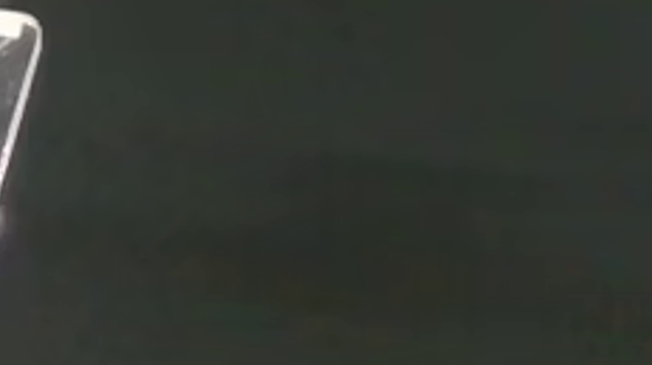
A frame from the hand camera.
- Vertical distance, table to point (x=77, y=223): 0.0 in
